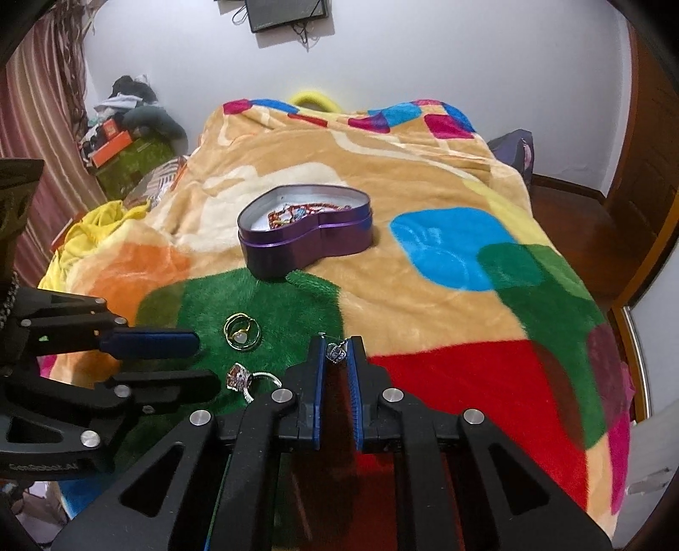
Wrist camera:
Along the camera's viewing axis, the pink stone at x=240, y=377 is 4.9 inches out.
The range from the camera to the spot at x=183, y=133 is 54.3 inches.
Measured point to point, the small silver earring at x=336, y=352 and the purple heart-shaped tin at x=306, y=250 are 3.0 inches apart.
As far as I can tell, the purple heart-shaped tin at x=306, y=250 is 6.8 inches from the camera.
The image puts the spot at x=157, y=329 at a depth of 4.6 inches.
